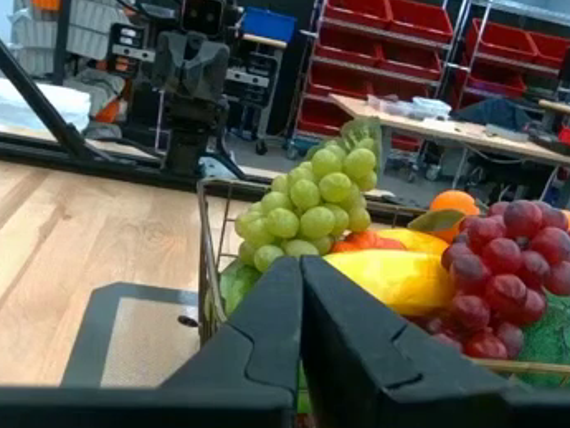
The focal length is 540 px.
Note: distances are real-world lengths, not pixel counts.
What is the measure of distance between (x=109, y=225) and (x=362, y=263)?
0.386 metres

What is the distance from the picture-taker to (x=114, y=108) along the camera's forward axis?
3.248 metres

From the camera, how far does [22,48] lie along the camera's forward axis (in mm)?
2479

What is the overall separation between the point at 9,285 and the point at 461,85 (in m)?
4.791

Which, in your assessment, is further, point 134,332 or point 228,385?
point 134,332

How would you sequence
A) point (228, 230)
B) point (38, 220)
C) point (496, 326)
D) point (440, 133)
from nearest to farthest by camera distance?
point (496, 326) → point (38, 220) → point (228, 230) → point (440, 133)

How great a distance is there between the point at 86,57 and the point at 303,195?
255.4 cm

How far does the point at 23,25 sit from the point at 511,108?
2814 millimetres

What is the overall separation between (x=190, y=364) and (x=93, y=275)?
0.446 metres

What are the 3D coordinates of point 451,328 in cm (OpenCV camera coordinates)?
(8.1, 5.6, 27.3)

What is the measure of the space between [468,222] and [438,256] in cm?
2.6

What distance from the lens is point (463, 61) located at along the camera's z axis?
4.736 m

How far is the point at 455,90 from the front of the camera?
4741 millimetres

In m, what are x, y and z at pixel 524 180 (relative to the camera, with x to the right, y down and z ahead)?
(1.402, -0.200, 3.244)

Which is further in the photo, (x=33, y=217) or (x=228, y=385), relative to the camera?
(x=33, y=217)

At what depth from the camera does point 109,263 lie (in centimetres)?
50.3

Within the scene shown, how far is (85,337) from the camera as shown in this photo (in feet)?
1.284

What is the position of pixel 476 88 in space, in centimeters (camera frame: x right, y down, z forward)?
(166.2, -110.3, 473.5)

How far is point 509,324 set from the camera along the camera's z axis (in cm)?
26.6

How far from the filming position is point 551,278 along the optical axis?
0.908 feet

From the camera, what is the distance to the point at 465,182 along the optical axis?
3851mm

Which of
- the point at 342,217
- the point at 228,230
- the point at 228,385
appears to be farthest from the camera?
the point at 228,230

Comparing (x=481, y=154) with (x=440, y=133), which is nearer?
(x=440, y=133)
